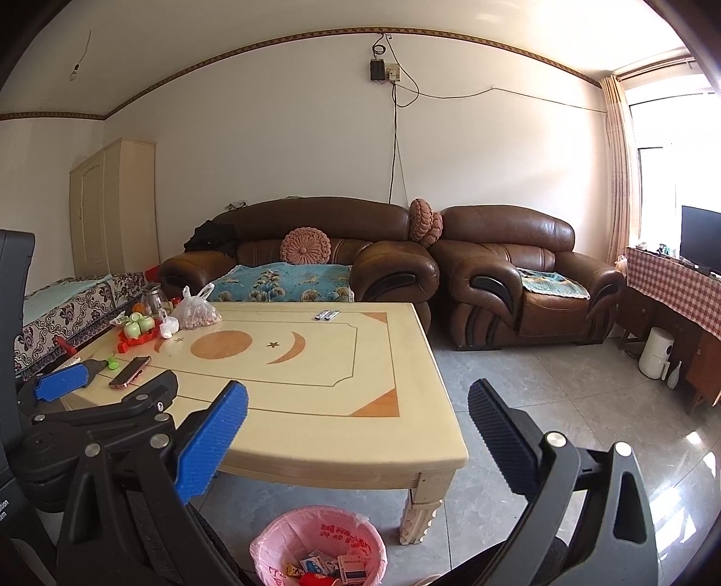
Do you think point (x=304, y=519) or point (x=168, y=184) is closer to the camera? point (x=304, y=519)
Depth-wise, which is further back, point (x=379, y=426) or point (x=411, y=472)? point (x=379, y=426)
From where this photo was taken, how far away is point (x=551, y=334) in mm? 1495
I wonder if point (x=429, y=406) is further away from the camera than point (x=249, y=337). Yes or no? no
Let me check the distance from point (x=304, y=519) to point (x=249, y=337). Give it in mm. 578
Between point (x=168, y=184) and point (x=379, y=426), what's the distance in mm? 3134
